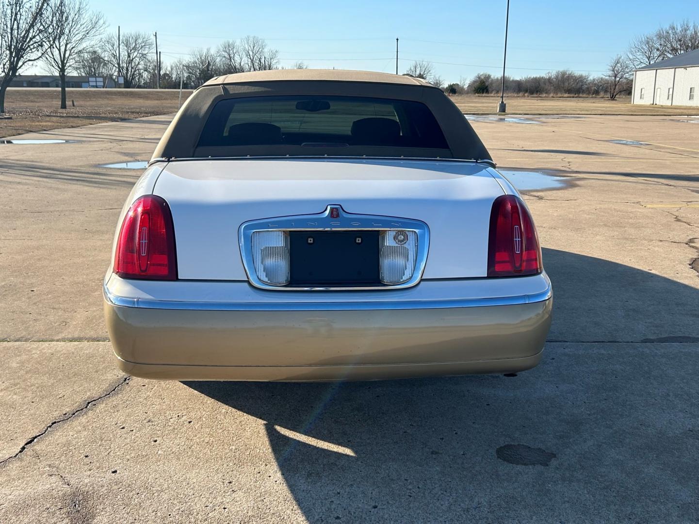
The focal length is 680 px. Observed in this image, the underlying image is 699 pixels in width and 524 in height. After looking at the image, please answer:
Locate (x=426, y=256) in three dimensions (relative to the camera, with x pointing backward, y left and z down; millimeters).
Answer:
(-2646, -299, -22)

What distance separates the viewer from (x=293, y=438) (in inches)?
119

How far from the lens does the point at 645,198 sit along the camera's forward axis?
32.1ft

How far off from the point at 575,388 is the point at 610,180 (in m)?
9.09

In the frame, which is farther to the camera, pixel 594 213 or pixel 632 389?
pixel 594 213

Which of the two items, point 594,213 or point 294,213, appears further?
point 594,213

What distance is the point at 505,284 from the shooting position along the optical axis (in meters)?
2.70

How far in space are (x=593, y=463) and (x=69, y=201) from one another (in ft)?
26.0

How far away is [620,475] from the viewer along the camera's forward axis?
2732 millimetres

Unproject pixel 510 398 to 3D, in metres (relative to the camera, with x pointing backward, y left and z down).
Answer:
(-3.46, -0.82, 0.69)

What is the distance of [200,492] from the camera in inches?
102

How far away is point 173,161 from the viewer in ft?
10.6

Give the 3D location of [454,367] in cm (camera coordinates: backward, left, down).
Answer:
(-271, -42, 42)

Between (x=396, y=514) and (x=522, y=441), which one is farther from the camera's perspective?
(x=522, y=441)

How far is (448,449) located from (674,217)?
6513 millimetres

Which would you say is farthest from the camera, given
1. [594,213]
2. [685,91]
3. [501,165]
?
[685,91]

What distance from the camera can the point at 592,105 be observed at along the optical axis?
58094 millimetres

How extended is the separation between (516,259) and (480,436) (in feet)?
2.79

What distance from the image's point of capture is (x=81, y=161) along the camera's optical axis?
44.9 feet

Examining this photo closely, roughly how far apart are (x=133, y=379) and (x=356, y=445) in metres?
1.39

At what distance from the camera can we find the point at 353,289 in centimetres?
262

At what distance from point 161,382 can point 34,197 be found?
260 inches

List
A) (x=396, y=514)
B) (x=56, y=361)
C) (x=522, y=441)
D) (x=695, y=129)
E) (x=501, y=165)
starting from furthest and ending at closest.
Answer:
(x=695, y=129)
(x=501, y=165)
(x=56, y=361)
(x=522, y=441)
(x=396, y=514)
